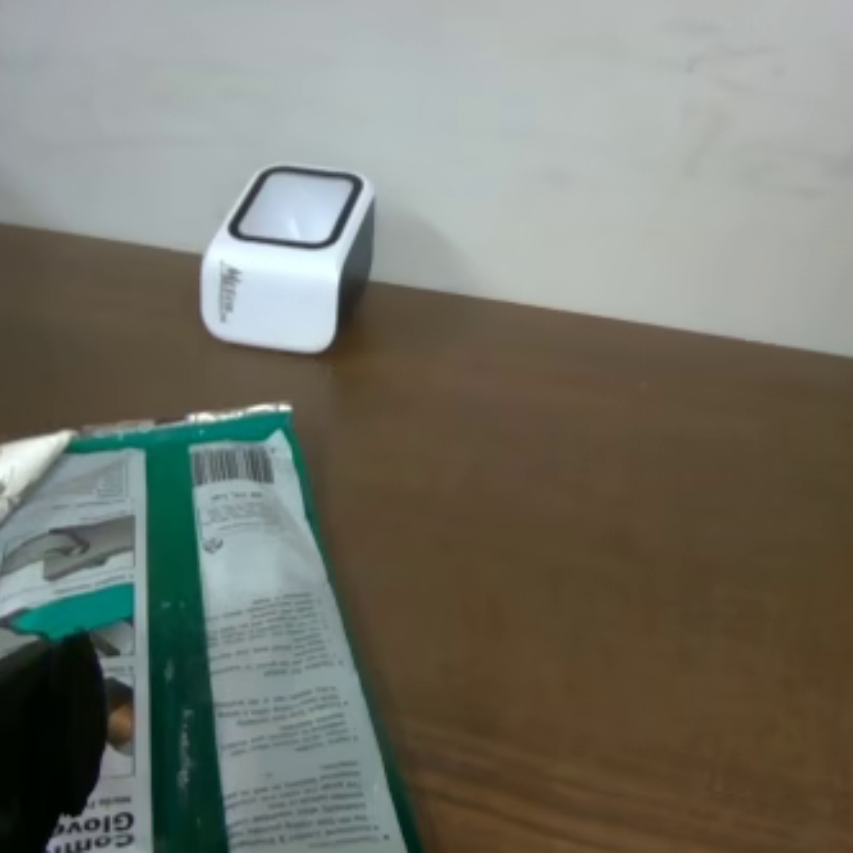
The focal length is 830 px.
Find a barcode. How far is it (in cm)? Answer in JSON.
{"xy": [224, 464], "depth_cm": 39.9}
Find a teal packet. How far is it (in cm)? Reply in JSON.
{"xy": [154, 554], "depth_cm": 33.9}
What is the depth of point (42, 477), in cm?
36.4
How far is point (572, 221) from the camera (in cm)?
60.8
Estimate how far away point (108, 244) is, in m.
0.68
